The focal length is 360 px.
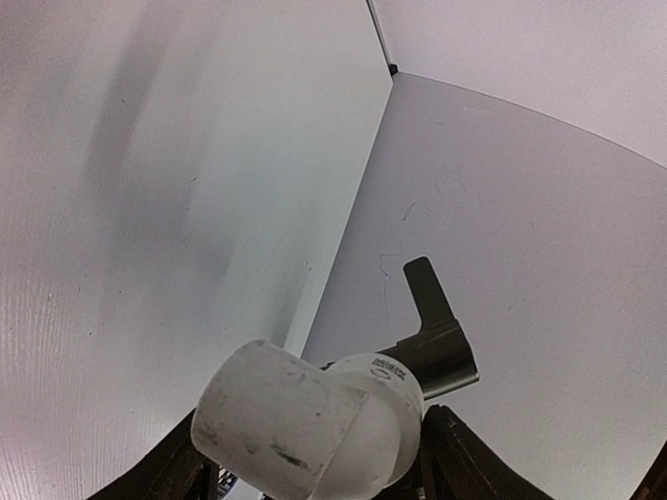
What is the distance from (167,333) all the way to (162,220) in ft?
0.359

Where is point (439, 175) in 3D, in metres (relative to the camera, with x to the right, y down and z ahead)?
(0.236, -0.140, 0.696)

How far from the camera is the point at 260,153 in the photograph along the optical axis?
13.30 inches

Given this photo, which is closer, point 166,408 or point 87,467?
point 87,467

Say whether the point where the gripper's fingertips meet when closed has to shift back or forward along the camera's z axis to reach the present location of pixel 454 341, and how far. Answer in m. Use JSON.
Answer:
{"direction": "forward", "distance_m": 0.040}

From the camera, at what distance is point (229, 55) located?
9.59 inches

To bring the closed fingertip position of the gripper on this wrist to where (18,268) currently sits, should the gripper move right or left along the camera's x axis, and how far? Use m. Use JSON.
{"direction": "left", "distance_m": 0.166}

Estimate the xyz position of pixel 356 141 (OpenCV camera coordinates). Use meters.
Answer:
(0.056, -0.180, 0.603)

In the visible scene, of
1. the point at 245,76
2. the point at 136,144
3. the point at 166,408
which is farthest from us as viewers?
the point at 166,408

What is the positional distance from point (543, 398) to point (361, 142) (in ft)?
2.151

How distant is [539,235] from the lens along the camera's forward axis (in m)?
0.633

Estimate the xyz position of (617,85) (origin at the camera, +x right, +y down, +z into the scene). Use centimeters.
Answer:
(48.4, -26.0, 40.6)

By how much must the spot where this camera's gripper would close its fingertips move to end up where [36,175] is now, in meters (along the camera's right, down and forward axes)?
(-0.149, -0.087, 0.046)

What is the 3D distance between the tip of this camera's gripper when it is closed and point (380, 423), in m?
0.034

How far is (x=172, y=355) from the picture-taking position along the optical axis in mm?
306

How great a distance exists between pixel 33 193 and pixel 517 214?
744mm

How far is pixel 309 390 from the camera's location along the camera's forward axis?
0.068 meters

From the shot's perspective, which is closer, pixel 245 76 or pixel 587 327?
pixel 245 76

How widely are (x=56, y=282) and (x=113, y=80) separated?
123 millimetres

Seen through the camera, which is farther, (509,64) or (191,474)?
(509,64)

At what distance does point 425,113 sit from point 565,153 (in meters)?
0.318

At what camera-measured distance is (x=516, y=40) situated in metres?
0.444

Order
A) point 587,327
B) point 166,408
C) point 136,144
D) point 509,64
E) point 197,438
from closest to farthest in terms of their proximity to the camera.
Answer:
point 197,438
point 136,144
point 166,408
point 509,64
point 587,327

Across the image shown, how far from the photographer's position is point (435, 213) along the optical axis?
0.698 metres

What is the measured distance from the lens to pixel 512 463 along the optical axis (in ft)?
2.041

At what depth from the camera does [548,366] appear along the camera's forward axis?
0.614 metres

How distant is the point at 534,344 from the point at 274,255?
562 millimetres
